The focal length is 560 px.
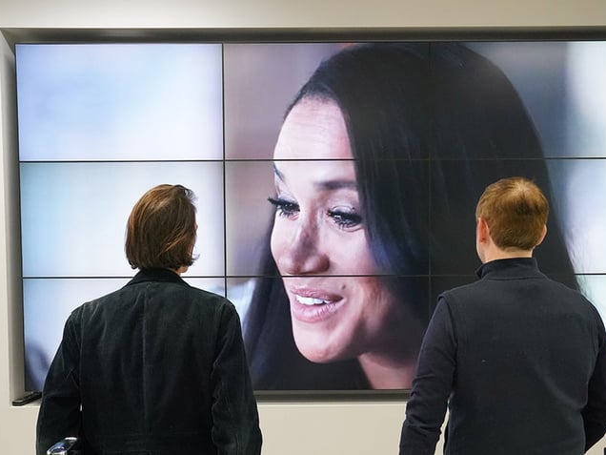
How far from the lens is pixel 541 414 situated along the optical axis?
1426 millimetres

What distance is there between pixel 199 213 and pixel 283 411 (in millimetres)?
1231

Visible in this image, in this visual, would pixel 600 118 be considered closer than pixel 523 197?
No

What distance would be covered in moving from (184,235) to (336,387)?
77.6 inches

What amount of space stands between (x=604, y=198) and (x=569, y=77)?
0.72 m

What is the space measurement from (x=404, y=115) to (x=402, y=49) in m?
0.38

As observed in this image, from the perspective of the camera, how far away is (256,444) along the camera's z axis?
1.56 m

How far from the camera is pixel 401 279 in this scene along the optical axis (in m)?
3.18

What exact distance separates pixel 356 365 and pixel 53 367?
1.95 m

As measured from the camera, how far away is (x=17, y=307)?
3372 mm

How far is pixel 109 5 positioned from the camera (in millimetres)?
3268

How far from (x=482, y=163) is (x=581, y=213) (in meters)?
0.64

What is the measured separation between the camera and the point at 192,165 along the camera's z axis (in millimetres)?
3257

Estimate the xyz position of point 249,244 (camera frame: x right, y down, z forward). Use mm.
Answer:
(-308, 99, 3241)

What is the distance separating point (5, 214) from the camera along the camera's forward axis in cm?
328

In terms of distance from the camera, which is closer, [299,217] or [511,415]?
[511,415]

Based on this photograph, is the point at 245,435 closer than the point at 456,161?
Yes

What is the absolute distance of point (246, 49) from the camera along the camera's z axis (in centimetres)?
320

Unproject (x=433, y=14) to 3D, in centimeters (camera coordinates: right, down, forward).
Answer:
(75, -122, 316)

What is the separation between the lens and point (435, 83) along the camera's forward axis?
3.15m

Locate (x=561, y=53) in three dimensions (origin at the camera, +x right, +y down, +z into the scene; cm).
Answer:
(148, -99, 311)
